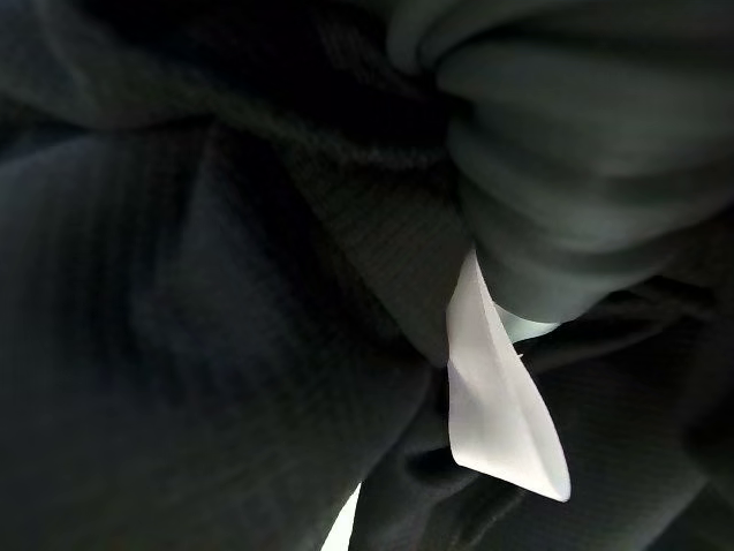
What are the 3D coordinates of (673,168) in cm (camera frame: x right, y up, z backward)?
(5.6, 1.9, -6.5)

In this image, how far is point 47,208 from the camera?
0.066 metres

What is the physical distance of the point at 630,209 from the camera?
2.74 inches

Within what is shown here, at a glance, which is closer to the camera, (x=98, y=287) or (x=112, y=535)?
(x=112, y=535)

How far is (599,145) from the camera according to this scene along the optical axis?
66mm

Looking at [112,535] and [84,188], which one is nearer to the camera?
[112,535]

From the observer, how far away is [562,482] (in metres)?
0.074

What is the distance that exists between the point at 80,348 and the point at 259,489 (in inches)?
1.74

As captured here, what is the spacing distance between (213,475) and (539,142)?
9.1cm

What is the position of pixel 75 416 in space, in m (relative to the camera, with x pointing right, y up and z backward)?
(-0.053, -0.026, -0.065)

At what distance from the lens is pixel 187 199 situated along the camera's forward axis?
6.7 cm

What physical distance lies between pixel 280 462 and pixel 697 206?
8.5cm

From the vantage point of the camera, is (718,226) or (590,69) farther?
(718,226)

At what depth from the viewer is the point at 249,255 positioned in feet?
0.217

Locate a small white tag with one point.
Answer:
[494, 392]

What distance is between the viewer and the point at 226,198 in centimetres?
6.5

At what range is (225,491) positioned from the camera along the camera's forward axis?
0.066 m
